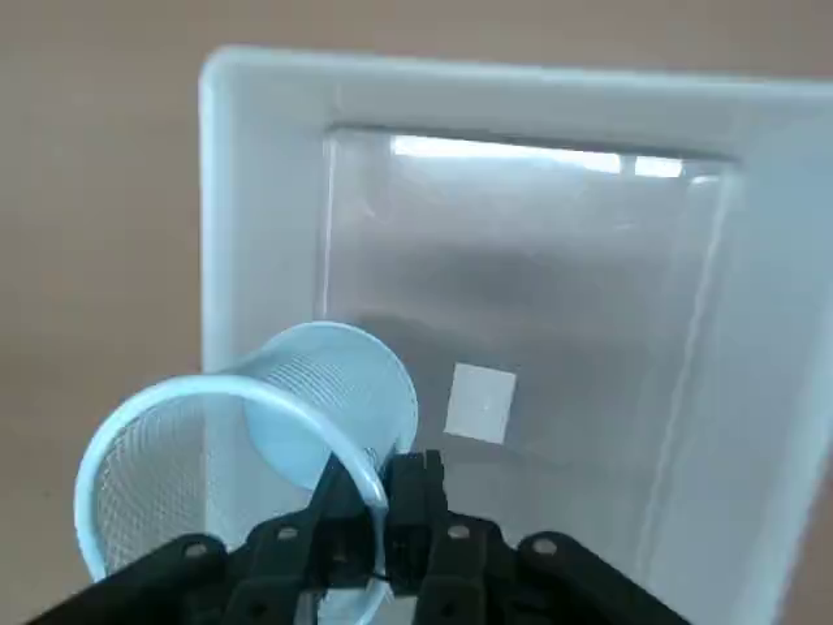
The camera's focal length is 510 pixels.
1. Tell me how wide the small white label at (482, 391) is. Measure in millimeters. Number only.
35
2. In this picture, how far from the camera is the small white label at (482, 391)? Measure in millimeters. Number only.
299
